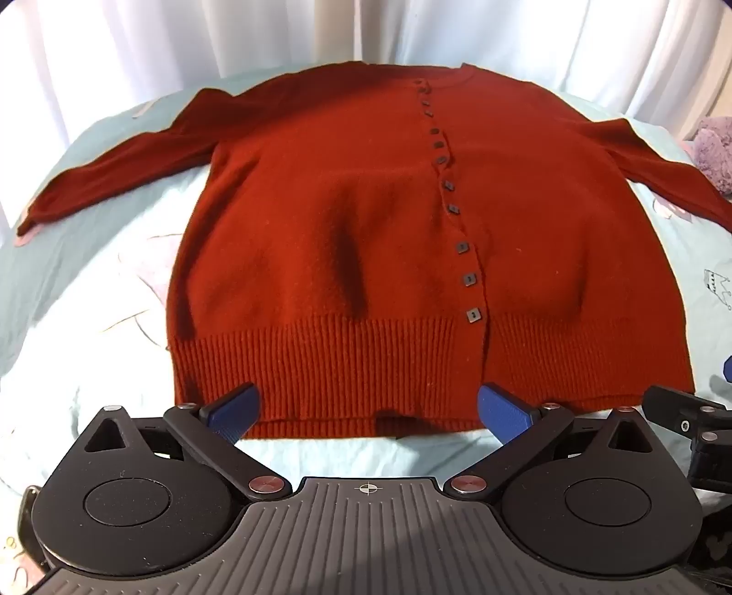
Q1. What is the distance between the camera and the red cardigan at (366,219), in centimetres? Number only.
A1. 23.2

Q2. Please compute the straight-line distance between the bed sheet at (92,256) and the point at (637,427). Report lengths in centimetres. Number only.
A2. 41.9

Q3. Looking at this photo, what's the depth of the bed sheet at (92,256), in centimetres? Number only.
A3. 26.4

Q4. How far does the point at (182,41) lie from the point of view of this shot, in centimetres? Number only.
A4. 39.4

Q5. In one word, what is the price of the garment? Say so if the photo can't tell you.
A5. Unknown

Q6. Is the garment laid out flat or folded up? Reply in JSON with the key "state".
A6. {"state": "laid out flat"}

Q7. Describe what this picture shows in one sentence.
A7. A rust-red knit cardigan with a row of buttons is spread out on a pale sheet in front of white curtains, with a dark robotic gripper at the bottom of the view.

